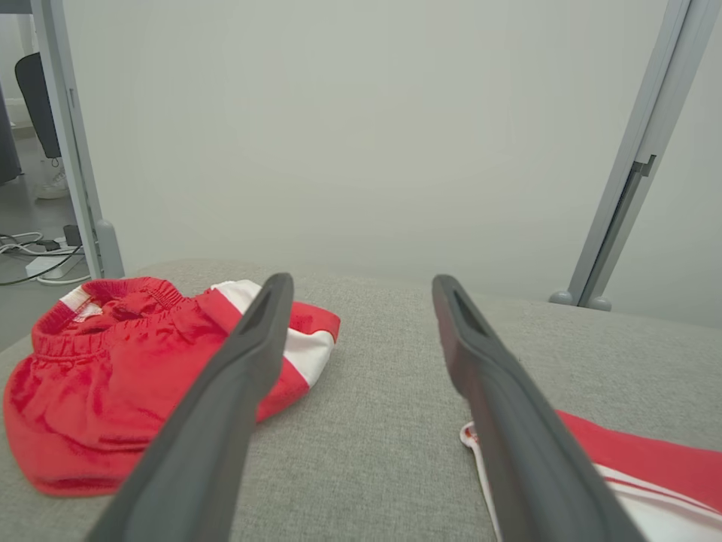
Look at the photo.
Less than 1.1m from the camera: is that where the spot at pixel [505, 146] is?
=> yes
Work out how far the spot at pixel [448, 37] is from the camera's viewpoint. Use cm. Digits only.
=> 54.0
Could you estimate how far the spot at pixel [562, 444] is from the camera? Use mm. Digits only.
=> 60
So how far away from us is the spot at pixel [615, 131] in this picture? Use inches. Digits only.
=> 21.6
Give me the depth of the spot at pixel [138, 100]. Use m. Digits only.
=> 0.688
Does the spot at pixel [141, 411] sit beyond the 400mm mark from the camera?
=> no
